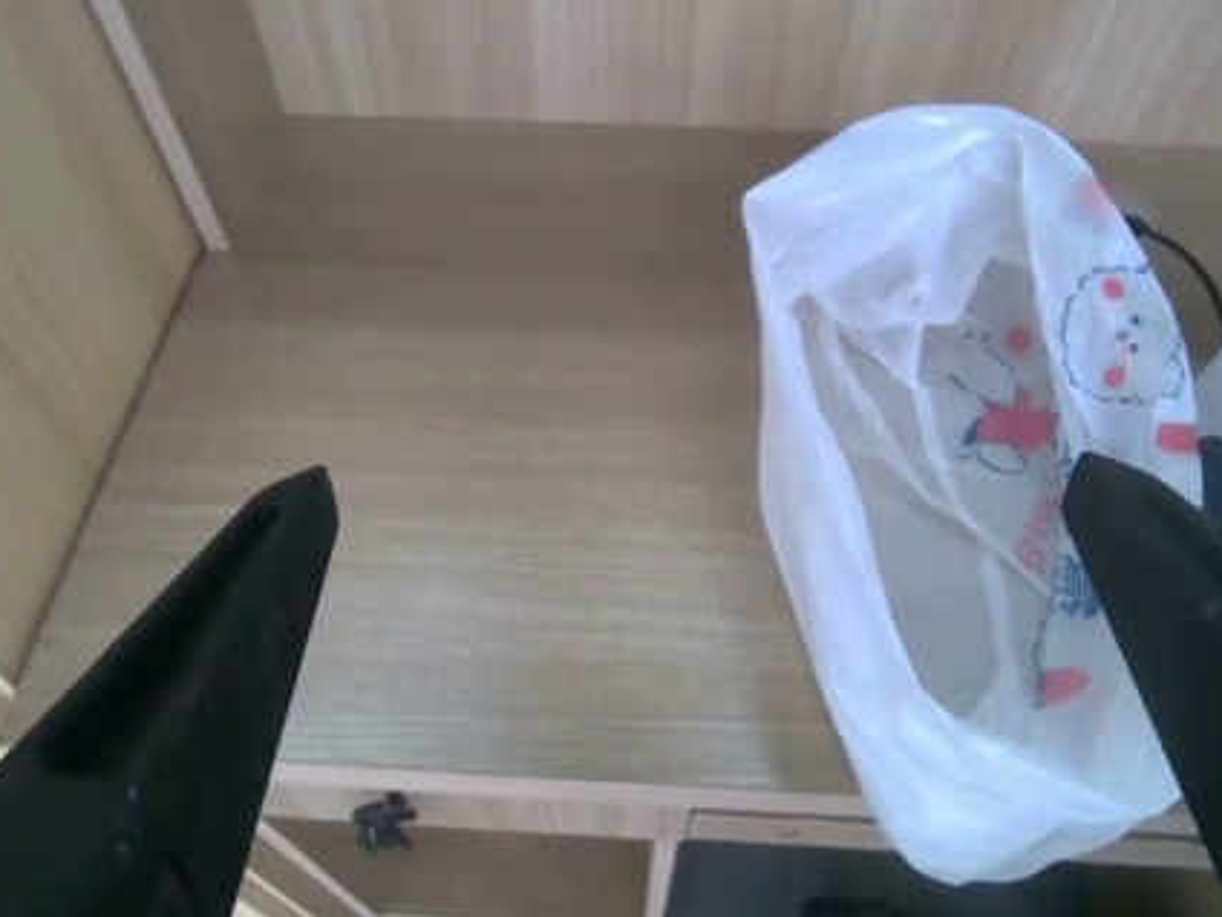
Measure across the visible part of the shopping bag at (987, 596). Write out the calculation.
Real span ~ 34.4 cm
Opposite edges: (957, 107), (1005, 882)
Span in pixels = sqrt((1005 - 957)**2 + (882 - 107)**2) = 776 px
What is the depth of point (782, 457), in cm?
39.5
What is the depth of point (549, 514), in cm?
47.2
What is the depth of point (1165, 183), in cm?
60.8
